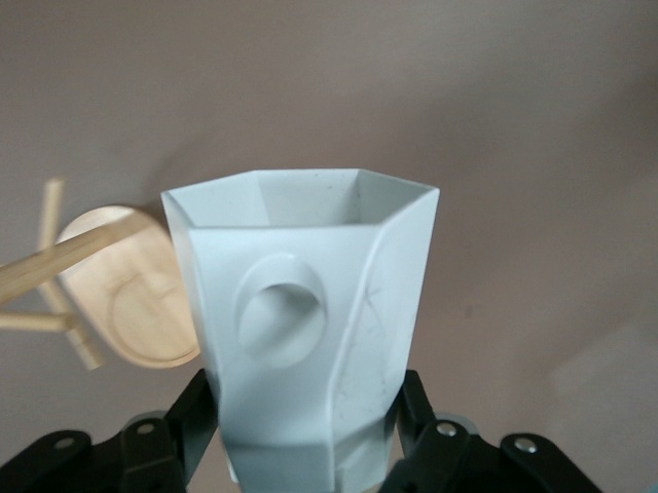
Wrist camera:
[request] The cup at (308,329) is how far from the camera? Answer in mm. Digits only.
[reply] 110
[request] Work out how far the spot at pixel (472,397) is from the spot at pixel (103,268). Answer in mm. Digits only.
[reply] 550
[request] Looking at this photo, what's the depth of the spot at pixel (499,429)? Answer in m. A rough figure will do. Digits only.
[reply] 0.64
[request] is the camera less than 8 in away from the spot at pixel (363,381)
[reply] Yes
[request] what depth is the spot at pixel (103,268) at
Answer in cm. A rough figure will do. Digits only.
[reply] 47
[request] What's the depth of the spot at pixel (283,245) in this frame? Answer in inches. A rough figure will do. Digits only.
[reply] 4
